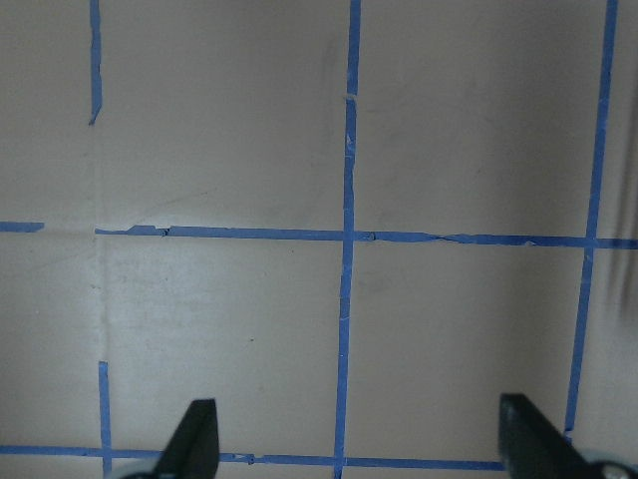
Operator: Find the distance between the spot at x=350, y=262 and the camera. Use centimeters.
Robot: 45.8 centimeters
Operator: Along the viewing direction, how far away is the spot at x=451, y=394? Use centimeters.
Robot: 47.5 centimeters
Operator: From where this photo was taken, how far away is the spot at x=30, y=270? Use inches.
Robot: 18.2 inches
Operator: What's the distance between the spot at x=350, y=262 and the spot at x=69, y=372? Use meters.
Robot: 0.313 meters
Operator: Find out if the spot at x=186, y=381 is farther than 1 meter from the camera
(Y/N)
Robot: N
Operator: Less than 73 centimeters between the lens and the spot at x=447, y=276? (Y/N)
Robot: Y
